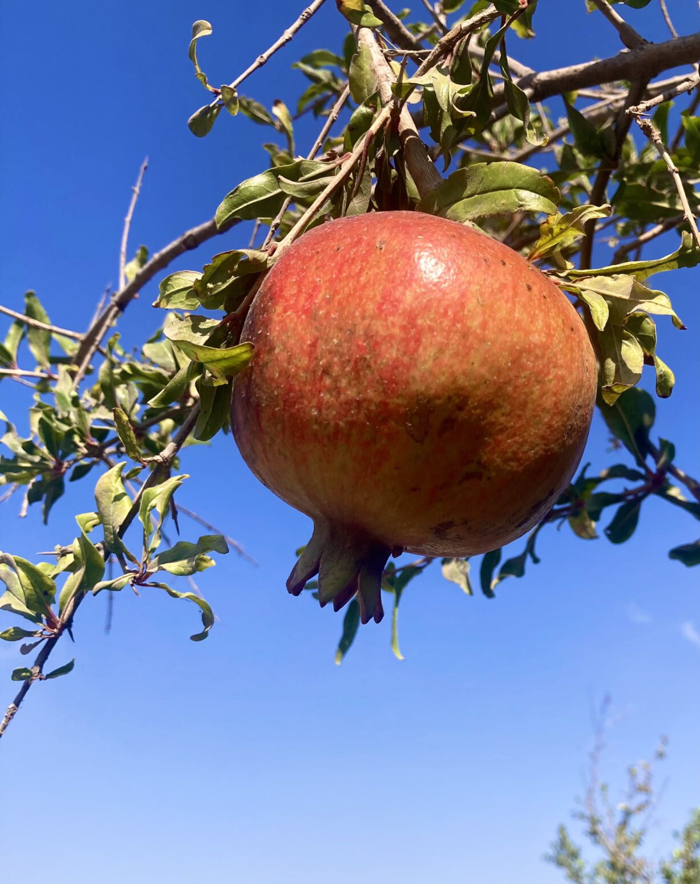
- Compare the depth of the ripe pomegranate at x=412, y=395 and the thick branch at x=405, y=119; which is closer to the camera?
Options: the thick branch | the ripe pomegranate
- the ripe pomegranate
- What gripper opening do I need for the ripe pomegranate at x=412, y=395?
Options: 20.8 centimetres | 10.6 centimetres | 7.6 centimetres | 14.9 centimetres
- 10.6 centimetres
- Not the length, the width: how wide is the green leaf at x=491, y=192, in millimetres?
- 15 millimetres
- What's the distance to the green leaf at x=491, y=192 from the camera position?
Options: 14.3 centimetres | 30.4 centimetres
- 30.4 centimetres
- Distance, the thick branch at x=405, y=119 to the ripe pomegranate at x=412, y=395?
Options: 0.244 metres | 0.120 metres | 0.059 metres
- 0.120 metres
